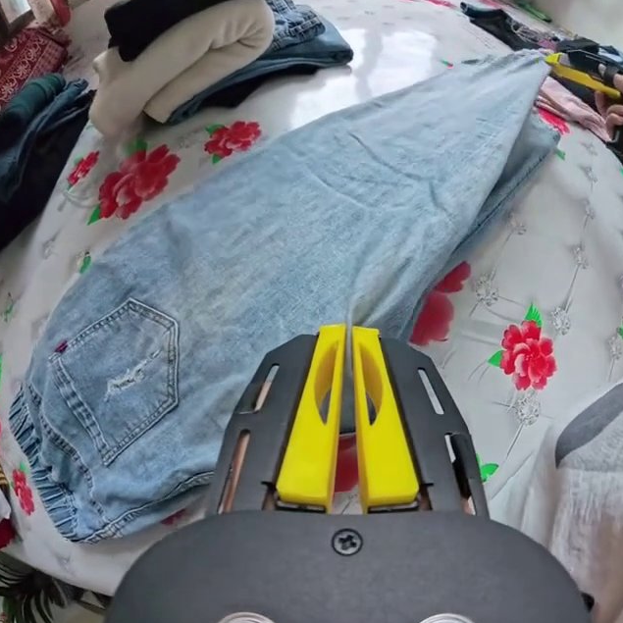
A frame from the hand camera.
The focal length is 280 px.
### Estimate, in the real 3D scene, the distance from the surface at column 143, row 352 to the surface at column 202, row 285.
Roughly 87 millimetres.

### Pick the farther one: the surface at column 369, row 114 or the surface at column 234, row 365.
The surface at column 369, row 114.

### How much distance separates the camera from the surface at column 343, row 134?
Roughly 290 millimetres.

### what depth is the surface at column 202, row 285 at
Roughly 253 millimetres.

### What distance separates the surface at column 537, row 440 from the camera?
Roughly 186 millimetres.

